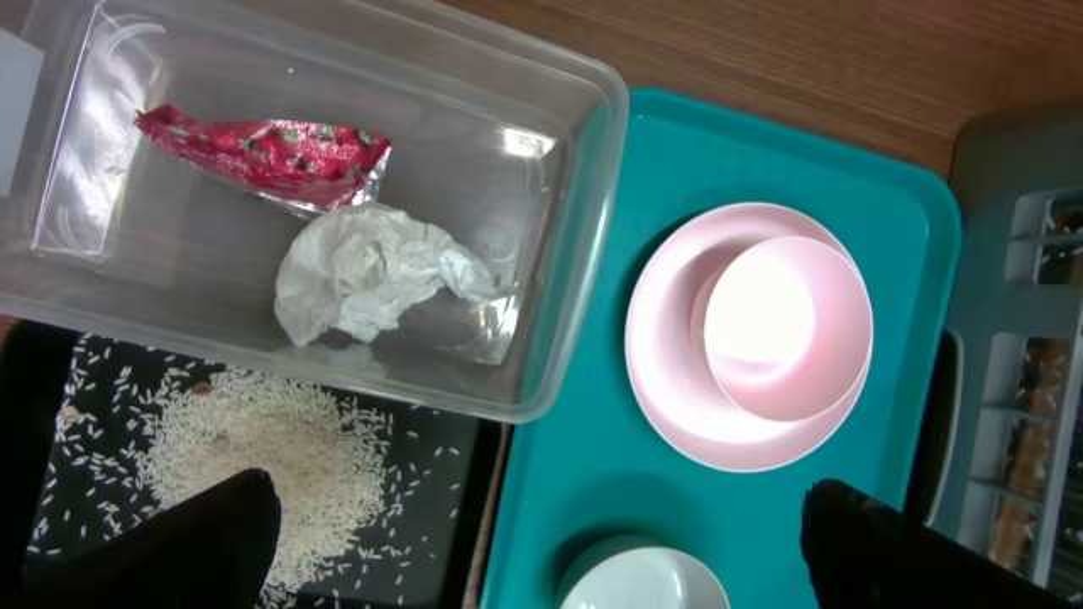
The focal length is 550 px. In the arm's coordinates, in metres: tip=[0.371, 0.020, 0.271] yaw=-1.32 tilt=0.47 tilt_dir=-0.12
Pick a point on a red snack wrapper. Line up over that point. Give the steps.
Red snack wrapper: pixel (307, 163)
Spot straight below the gripper: (465, 348)
Offset right in the picture ≈ -0.096 m
Offset up in the picture ≈ 0.113 m
Picture right, in the arm's axes = (cos(yaw), sin(yaw)) = (cos(-1.32), sin(-1.32)) = (0.248, -0.969)
Picture up, in the arm's axes = (-sin(yaw), cos(yaw)) = (0.969, 0.248)
Move = offset right · picture right + offset up · picture up = -0.096 · (0.248, -0.969) + 0.113 · (0.969, 0.248) = (0.086, 0.121) m
Goal = tip + move = (0.371, 0.020) + (0.086, 0.121) = (0.457, 0.141) m
Length of the move = √(0.086² + 0.121²) = 0.148 m
Lined up to begin with (within 0.02 m)? 0.148 ≥ 0.02, so no
